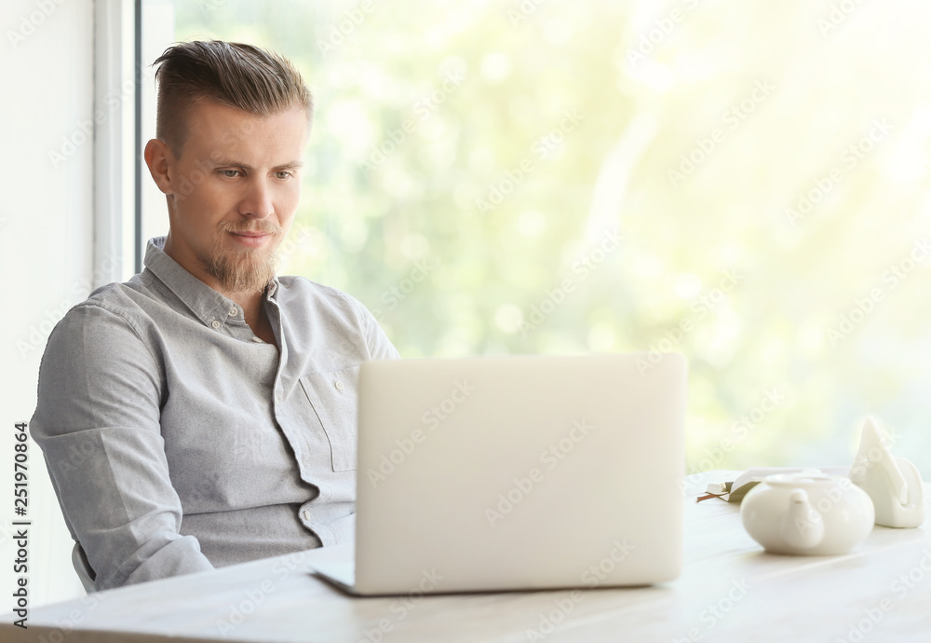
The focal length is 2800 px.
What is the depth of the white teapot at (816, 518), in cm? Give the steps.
Opposite edges: (740, 513), (874, 513)
Actual size ≈ 15.7 cm
Apparent size = 874 − 740 = 134 px
Depth = focal length × actual size ÷ apparent size = 2800 × 15.7 ÷ 134 = 328.1 cm
